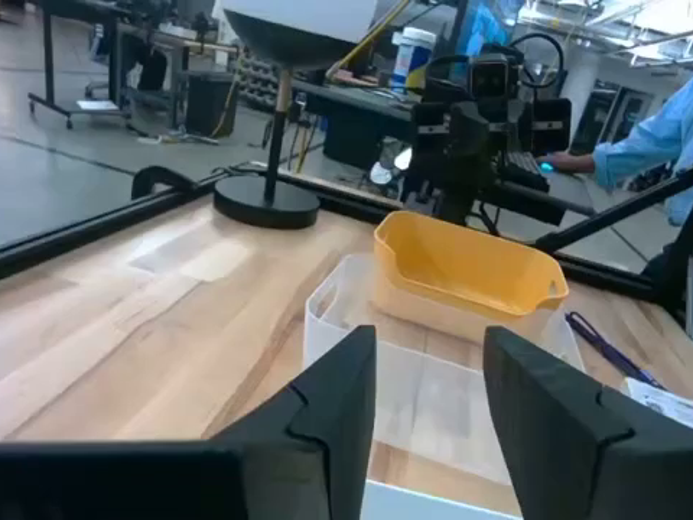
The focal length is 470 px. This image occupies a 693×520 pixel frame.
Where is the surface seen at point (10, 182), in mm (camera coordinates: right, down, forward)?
(-1539, -355, 2287)

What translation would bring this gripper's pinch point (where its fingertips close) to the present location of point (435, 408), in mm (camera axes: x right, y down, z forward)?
(39, 79, 199)

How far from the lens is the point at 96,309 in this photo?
400 millimetres

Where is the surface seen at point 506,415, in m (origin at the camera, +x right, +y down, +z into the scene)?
(0.031, 0.030, 0.087)

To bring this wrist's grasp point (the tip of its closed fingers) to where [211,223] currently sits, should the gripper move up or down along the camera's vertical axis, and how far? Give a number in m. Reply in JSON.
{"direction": "up", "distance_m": 0.064}

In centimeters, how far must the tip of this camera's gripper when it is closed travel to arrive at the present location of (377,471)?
22.2

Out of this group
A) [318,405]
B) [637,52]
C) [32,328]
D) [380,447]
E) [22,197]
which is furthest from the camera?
[637,52]

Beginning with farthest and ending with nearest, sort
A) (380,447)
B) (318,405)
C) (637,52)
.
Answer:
(637,52)
(380,447)
(318,405)

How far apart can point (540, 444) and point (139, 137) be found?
3.462 m

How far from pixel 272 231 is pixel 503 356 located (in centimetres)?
52.4

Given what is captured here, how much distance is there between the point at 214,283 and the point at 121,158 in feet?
8.711

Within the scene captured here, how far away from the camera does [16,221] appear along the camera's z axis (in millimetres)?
1999

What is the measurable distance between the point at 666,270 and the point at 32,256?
786 mm

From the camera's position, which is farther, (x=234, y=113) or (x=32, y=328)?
(x=234, y=113)

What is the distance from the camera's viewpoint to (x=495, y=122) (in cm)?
53.0

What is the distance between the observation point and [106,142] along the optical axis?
9.739 feet

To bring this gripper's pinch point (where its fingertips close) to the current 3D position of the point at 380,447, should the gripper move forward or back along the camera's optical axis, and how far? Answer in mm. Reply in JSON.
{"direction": "forward", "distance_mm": 206}

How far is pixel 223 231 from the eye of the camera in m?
0.565

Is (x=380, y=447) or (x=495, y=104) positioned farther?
(x=495, y=104)

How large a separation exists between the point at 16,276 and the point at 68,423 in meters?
0.188

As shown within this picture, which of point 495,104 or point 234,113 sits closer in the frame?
point 495,104

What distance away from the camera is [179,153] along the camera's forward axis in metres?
3.058

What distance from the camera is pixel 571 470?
2.47 inches

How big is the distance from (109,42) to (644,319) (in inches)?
147.29

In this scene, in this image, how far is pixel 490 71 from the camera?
0.502 m

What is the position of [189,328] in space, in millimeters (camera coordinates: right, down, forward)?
(-129, 57, 400)

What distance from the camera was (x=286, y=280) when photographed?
1.635ft
